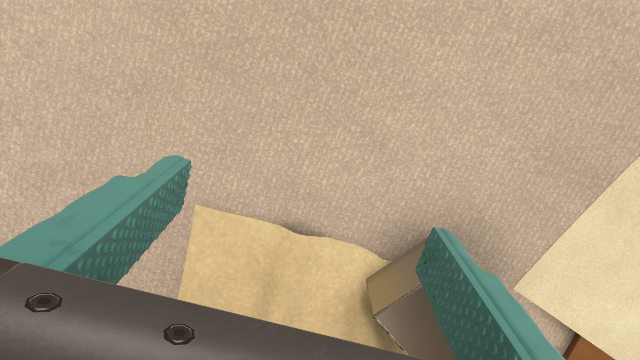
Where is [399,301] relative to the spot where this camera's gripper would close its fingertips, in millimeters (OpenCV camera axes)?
(60, 67, 98)

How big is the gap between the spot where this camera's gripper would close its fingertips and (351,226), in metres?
0.140

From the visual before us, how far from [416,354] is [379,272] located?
6.5cm

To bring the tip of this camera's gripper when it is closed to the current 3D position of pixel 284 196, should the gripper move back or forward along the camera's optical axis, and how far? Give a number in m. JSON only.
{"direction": "forward", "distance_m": 0.128}

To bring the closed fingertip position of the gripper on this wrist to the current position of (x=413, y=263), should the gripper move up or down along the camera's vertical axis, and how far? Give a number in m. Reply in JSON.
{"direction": "down", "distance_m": 0.045}

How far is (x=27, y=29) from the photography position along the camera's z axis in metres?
0.275

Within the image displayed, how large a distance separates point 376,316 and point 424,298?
3.6 centimetres

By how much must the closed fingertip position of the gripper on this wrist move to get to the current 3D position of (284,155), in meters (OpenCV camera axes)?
(-0.021, -0.035, 0.118)

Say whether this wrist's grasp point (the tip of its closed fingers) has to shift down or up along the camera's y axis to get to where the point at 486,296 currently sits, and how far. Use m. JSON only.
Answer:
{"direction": "down", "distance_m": 0.021}

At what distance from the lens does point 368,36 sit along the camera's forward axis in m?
0.278

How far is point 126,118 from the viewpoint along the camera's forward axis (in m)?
0.293

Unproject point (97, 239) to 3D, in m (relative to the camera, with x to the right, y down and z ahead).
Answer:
(-0.055, 0.015, 0.101)

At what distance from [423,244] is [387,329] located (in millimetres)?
70

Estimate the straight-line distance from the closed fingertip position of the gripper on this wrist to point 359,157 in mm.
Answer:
128

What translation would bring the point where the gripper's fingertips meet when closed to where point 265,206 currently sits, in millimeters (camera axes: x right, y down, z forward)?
(-37, 3, 130)

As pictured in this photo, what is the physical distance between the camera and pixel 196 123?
29.5 centimetres

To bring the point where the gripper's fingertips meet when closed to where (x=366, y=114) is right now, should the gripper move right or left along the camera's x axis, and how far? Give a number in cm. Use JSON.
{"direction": "right", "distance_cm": 3.9}

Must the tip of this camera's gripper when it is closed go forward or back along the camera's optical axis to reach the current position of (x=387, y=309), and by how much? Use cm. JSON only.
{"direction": "forward", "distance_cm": 10.0}

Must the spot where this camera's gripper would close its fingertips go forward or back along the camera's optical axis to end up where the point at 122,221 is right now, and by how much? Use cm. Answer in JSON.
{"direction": "back", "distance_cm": 7.1}

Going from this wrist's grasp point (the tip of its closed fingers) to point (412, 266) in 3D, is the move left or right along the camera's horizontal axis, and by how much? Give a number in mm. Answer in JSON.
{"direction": "right", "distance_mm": 74}
